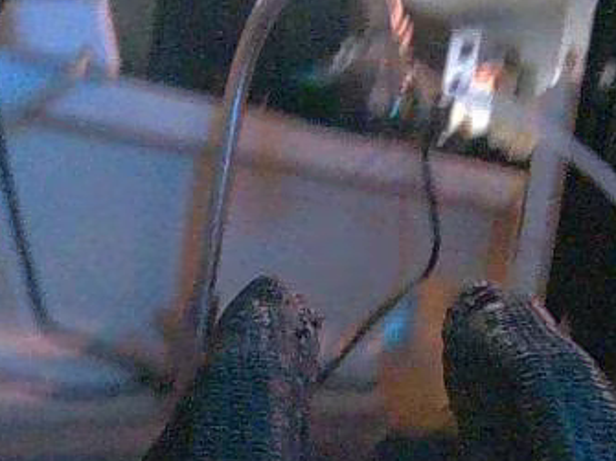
<question>How far is the point at [331, 204] from the point at [223, 458]?
(1) 59 centimetres (2) 19 centimetres (3) 11 centimetres (4) 34 centimetres</question>
<answer>(1) 59 centimetres</answer>
<question>Under 6 centimetres from the camera, the point at [506, 307]?
(1) No (2) Yes</question>
<answer>(1) No</answer>
<question>From where the camera stands, is the point at [609, 15] or the point at [223, 458] closer?
(1) the point at [609, 15] (2) the point at [223, 458]</question>
<answer>(2) the point at [223, 458]</answer>
